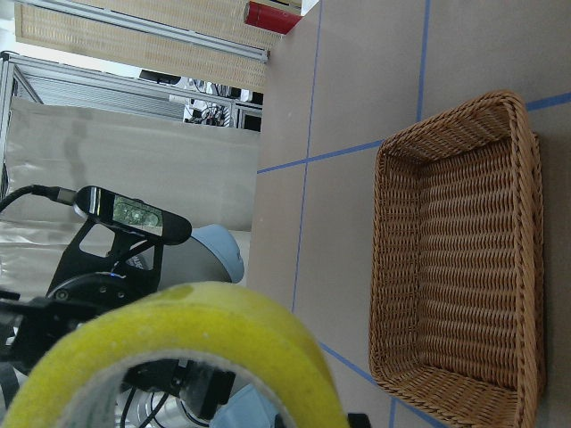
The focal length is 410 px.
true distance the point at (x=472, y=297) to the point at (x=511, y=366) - 8.8 cm
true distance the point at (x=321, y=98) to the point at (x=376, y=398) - 64.5 cm
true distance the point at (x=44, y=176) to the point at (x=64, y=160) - 9.3 cm
